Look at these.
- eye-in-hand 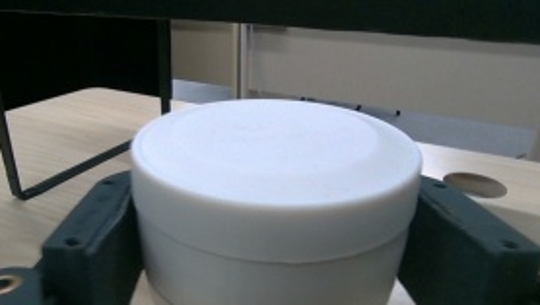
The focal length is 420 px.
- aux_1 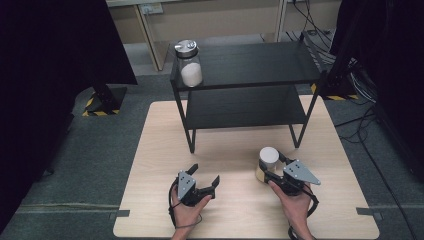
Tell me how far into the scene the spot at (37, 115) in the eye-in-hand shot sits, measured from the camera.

About 0.45 m

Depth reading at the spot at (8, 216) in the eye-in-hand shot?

About 0.26 m

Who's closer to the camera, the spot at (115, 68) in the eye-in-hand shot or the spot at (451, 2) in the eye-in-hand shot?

The spot at (451, 2) in the eye-in-hand shot

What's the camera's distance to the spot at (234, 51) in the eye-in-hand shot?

About 1.47 m

